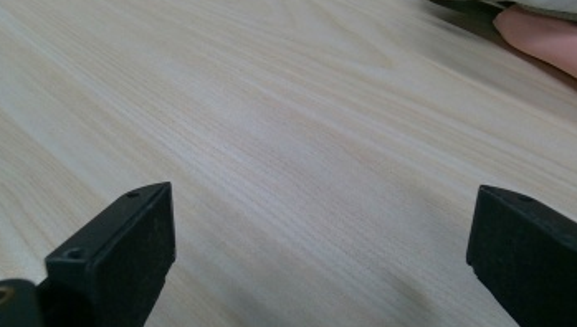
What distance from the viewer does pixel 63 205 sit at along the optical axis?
13.4 cm

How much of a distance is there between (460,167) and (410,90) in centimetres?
4.4

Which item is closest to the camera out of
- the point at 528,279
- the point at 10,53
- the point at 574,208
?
the point at 528,279

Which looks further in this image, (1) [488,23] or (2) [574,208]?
(1) [488,23]

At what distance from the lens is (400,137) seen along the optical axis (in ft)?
0.498

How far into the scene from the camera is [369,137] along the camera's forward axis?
152 mm

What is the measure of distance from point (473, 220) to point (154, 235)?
7.8 cm

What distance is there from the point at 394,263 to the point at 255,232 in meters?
0.049

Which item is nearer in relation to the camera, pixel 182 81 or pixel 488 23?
pixel 182 81

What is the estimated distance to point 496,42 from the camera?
186 mm

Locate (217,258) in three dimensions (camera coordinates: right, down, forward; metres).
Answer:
(-0.025, 0.033, 0.123)

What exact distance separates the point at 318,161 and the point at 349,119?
2.6 centimetres

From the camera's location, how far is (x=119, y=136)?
153mm

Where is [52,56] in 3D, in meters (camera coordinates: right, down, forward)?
(-0.119, -0.054, 0.181)

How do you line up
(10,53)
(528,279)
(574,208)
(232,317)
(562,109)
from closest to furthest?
(528,279)
(232,317)
(574,208)
(562,109)
(10,53)

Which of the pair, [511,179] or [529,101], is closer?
[511,179]

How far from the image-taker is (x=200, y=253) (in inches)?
4.89

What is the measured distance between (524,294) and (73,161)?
15.7 centimetres

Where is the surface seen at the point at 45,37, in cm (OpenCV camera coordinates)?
(-12.9, -6.7, 18.9)

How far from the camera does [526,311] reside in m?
0.073

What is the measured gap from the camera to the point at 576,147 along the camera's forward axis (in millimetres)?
149

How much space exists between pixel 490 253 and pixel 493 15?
164mm

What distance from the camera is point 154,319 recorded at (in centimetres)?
11.2
